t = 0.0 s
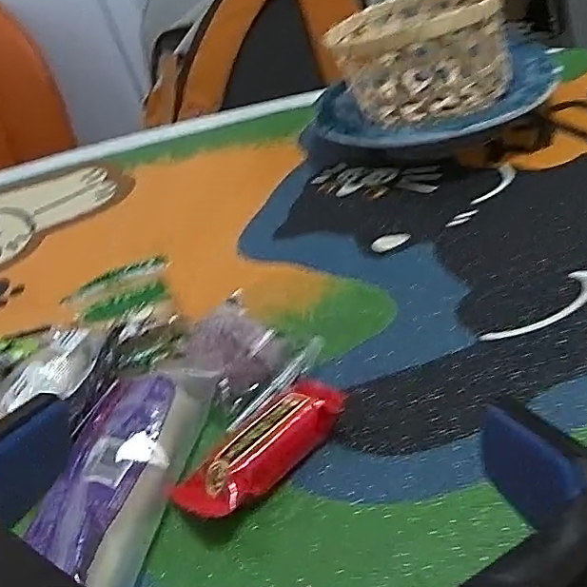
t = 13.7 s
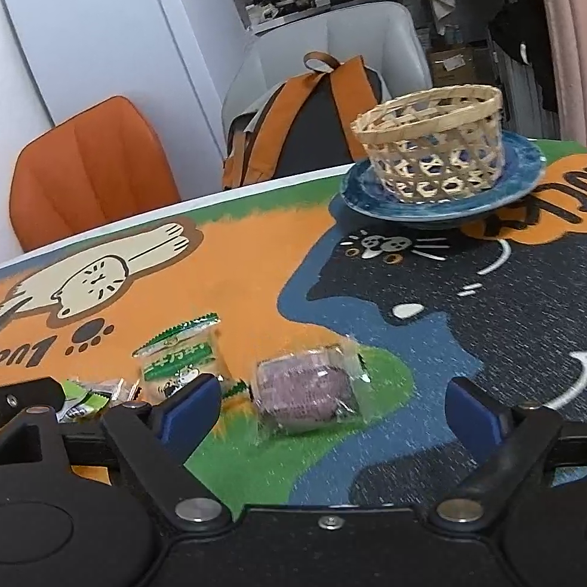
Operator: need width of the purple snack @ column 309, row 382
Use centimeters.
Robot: That'd be about 4.9 cm.
